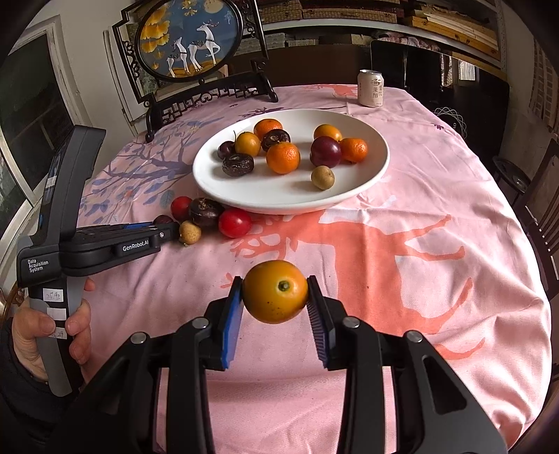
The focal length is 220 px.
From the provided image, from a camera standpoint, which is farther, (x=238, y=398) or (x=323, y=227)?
(x=323, y=227)

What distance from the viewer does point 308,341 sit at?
0.139 m

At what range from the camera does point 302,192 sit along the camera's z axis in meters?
0.233

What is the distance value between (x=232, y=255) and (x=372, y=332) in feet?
0.502

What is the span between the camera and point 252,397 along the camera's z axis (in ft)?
0.362

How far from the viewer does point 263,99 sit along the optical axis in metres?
0.546

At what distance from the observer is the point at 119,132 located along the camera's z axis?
109.4 centimetres

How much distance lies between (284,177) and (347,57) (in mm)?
1102

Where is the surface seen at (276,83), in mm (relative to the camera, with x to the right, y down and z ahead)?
(1, -843, 1048)

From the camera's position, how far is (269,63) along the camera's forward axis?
0.976 m

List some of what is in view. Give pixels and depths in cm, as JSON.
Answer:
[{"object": "white plate", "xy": [349, 195], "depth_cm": 18.1}, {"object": "orange fruit", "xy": [276, 296], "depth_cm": 10.0}]

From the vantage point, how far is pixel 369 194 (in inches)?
8.79

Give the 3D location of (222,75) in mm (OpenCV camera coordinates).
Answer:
(-336, -936, 1051)

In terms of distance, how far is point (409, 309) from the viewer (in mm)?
136

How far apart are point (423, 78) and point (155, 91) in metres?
2.868

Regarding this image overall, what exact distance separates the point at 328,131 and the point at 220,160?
0.524 feet

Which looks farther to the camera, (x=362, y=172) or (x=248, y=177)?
(x=248, y=177)

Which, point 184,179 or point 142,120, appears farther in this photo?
point 142,120
